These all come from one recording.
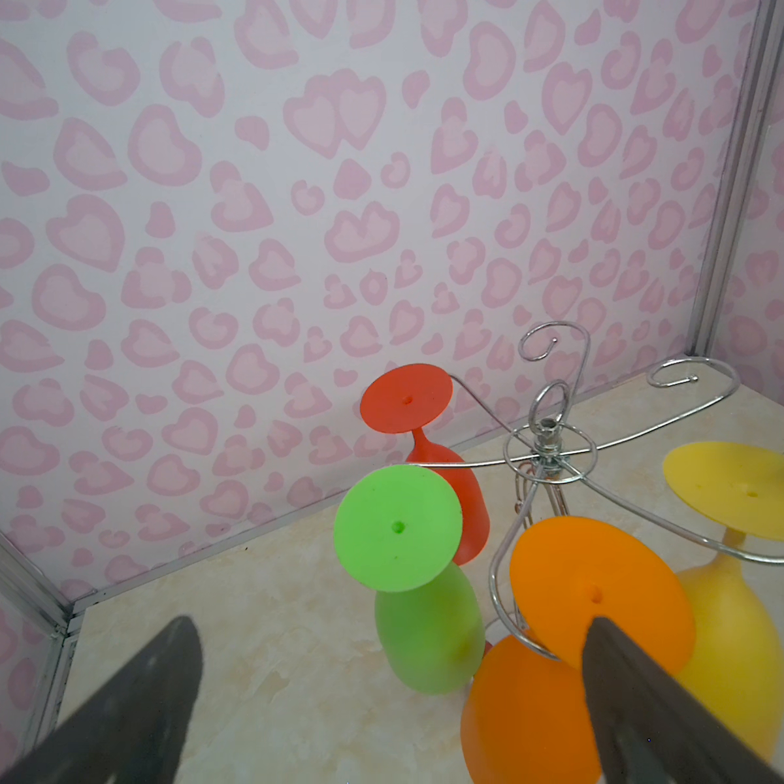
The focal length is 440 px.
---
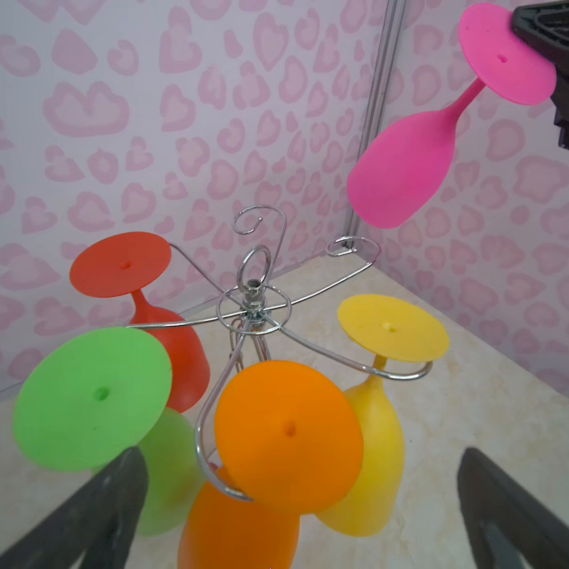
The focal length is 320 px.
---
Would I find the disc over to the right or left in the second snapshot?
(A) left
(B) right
A
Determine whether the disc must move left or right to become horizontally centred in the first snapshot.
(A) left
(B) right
A
